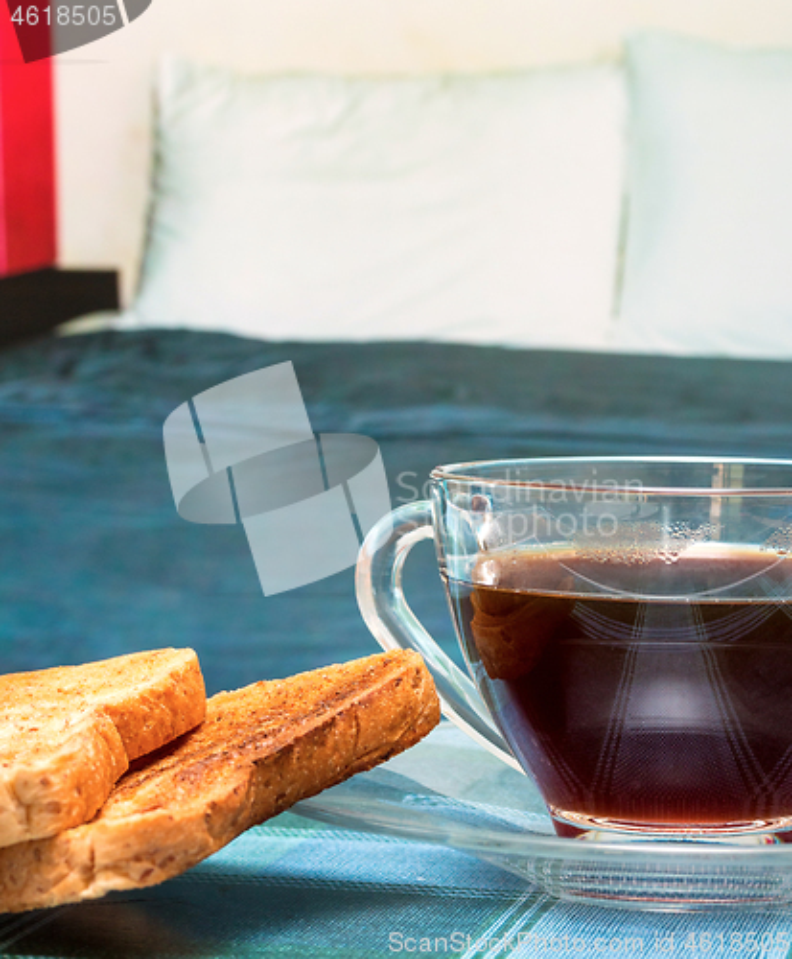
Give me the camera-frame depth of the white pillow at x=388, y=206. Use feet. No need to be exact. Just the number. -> 8
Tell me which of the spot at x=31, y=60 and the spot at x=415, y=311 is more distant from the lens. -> spot at x=31, y=60
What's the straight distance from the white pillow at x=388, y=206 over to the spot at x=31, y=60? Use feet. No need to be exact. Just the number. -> 3
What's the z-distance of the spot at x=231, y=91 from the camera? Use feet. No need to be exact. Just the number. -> 8
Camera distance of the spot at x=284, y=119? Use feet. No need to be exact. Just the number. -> 8
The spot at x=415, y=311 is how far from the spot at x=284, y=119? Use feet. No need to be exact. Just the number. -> 1
